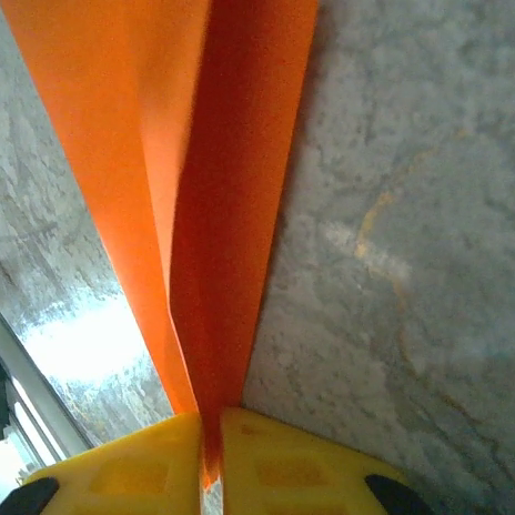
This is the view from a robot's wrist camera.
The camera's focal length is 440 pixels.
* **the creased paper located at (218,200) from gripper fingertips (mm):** 51
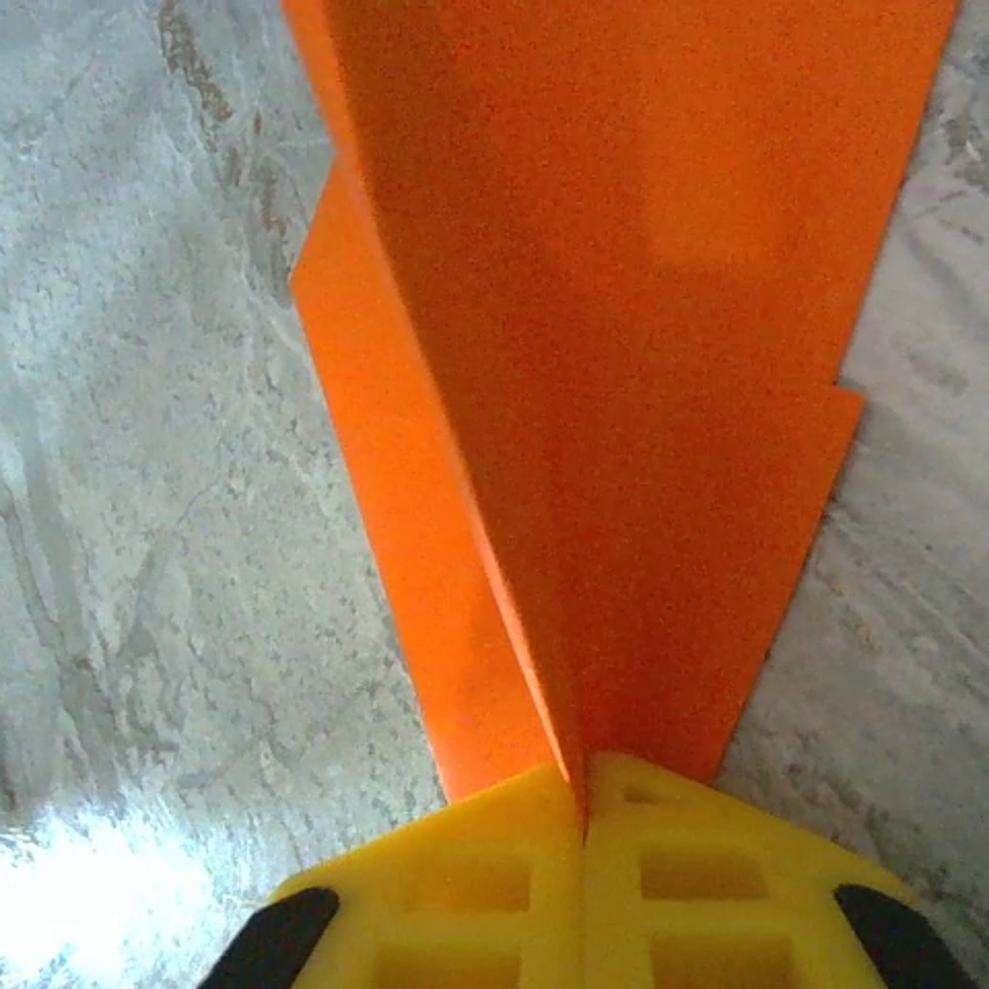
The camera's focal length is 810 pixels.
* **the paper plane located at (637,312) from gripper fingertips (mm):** 58
